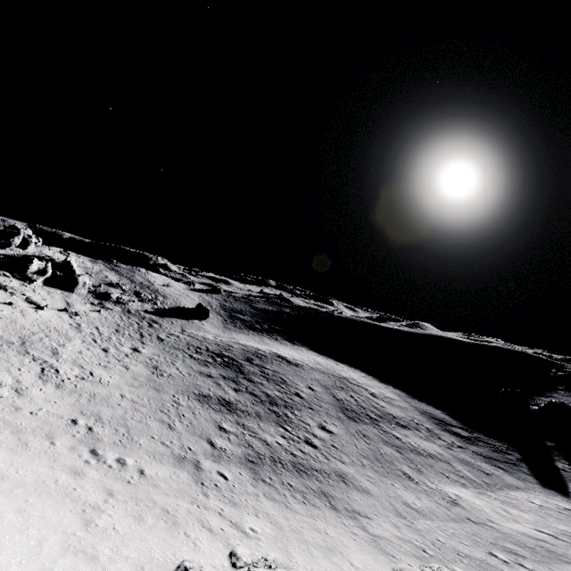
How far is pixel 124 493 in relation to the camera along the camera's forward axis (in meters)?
10.3

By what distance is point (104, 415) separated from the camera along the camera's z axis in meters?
15.9

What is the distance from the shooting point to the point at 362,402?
30547 millimetres

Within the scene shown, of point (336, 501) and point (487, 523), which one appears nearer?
point (336, 501)

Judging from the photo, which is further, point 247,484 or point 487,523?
point 487,523

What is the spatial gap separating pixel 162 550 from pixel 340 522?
8096mm

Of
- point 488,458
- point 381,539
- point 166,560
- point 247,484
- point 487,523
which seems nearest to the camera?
point 166,560

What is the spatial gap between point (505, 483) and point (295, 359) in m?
24.9

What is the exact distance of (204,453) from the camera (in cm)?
1539

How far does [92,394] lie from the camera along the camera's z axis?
57.9ft

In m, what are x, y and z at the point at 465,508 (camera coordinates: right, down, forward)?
(10.58, 13.15, 16.80)

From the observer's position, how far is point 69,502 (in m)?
8.78

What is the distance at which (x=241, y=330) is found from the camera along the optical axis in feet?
177

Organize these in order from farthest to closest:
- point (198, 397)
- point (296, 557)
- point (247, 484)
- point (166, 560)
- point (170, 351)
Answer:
1. point (170, 351)
2. point (198, 397)
3. point (247, 484)
4. point (296, 557)
5. point (166, 560)

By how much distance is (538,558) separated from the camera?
13.0m

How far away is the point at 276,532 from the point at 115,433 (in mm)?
9289

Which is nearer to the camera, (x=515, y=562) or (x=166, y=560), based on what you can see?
(x=166, y=560)

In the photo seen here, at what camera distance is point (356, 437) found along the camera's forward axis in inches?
891

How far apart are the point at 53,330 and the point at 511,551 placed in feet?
113

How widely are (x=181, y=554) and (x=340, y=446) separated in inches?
576

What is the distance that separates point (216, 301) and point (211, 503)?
58.8 metres

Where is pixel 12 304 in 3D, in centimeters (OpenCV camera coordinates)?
(-2467, 174, 2584)

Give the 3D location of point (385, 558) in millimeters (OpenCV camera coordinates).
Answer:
(3856, 10472, 10969)
